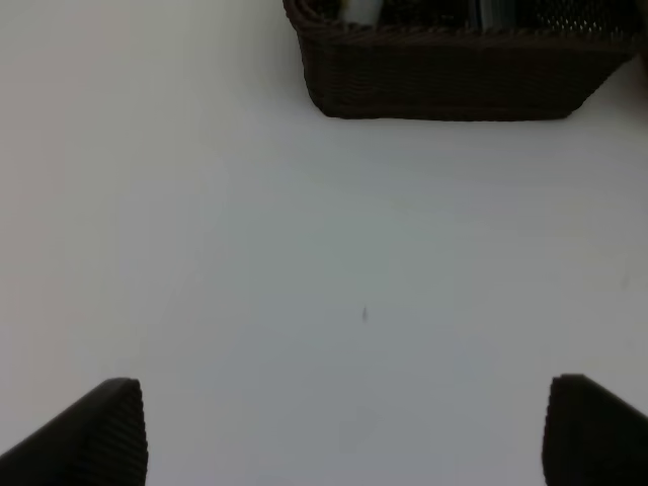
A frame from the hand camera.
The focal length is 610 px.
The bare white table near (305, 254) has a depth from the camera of 43.8 centimeters.
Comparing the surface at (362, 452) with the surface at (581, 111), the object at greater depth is the surface at (581, 111).
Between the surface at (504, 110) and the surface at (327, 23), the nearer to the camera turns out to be the surface at (327, 23).
